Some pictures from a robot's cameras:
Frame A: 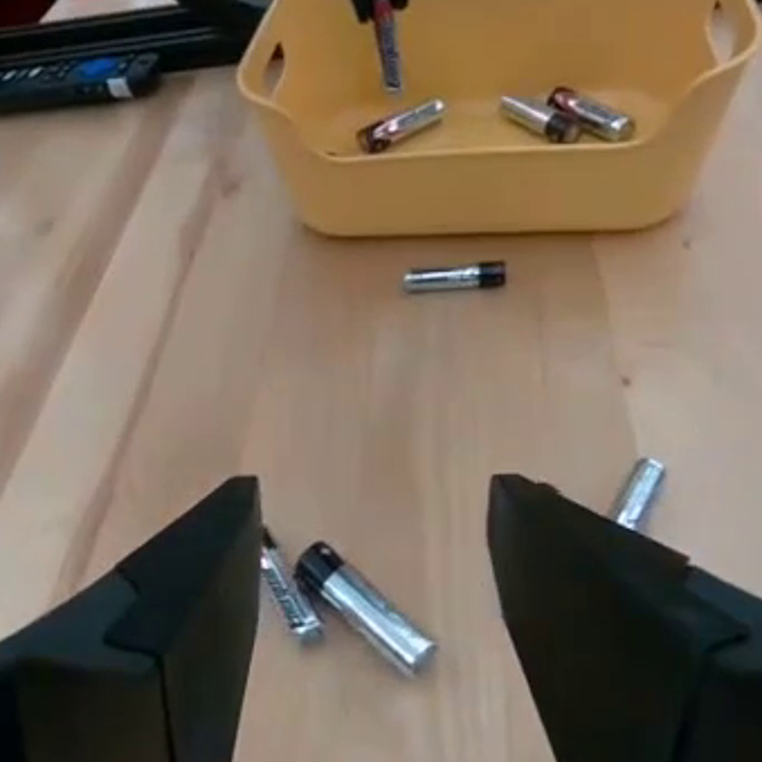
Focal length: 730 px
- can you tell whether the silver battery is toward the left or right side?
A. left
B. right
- B
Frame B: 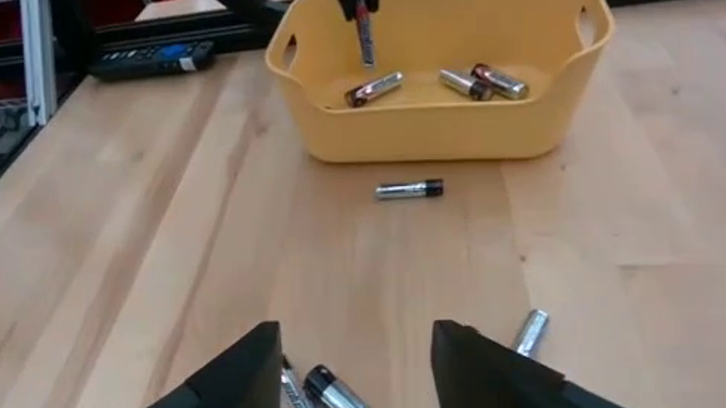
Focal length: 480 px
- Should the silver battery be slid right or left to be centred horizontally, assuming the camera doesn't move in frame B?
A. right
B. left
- B
